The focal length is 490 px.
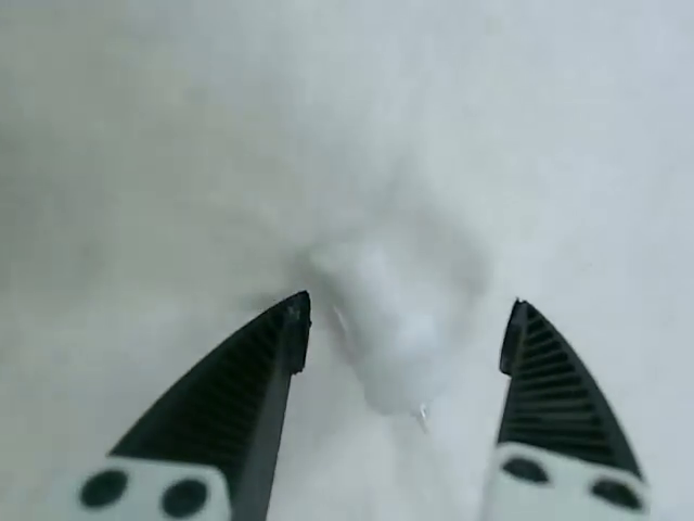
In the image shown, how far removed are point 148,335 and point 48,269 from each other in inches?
1.22

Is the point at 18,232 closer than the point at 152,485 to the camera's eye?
No

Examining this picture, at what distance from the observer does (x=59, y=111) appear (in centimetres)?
12.1

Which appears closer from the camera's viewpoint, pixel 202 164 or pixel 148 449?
pixel 148 449

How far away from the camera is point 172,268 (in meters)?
0.14

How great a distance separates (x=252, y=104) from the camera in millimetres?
126

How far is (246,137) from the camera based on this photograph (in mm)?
128

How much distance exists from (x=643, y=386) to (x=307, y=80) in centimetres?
15.0

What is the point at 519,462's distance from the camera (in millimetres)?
80

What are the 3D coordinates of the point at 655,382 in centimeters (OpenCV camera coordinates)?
(10.4, 4.2, 17.0)

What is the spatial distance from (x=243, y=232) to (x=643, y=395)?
146 millimetres

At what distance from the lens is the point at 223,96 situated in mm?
125

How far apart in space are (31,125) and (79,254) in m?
0.03

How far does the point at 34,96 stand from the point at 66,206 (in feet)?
0.09

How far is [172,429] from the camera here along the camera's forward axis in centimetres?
8.8

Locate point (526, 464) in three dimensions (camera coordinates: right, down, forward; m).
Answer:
(0.028, 0.033, 0.080)

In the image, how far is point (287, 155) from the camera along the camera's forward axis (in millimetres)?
130

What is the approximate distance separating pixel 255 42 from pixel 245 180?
34 mm

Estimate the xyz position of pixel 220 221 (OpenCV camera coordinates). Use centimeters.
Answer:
(-3.7, -1.1, 13.3)

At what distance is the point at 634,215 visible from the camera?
152 mm
